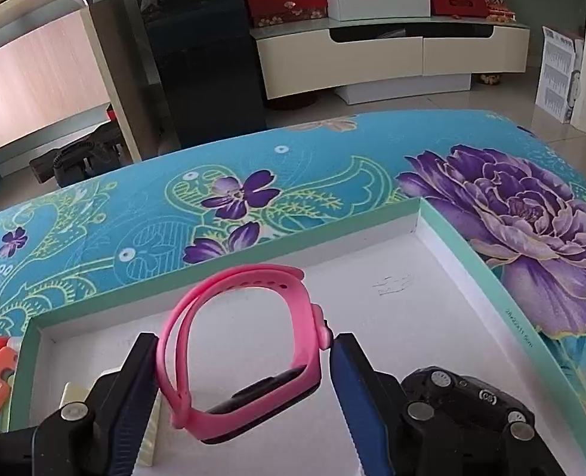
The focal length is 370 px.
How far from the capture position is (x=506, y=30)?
1.246m

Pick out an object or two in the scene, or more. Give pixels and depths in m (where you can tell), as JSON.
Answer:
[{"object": "floral tablecloth", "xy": [102, 248], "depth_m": 0.283}, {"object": "cream media console", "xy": [388, 57], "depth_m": 1.234}, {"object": "bendy pink rubber watch band", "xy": [244, 356]}, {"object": "black cabinet", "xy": [197, 39], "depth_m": 1.013}]

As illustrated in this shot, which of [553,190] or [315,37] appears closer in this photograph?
[553,190]

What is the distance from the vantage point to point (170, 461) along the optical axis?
6.23 inches

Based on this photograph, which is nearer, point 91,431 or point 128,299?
point 91,431

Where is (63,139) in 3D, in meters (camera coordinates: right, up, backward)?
(-1.028, 0.464, -1.385)

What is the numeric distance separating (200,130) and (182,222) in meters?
1.024

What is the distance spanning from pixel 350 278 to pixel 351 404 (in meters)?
0.148

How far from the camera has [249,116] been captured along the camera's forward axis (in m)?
1.238

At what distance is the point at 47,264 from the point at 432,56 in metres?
1.482

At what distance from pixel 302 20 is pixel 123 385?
143.9cm

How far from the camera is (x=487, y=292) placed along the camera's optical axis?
19.6cm

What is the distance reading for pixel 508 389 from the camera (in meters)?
0.167

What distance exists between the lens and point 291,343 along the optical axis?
20.8 cm

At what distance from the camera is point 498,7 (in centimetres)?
129.6

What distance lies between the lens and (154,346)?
10.0 centimetres

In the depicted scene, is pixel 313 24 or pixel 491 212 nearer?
pixel 491 212

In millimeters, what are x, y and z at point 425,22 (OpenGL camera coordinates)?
(540, 829, -1180)
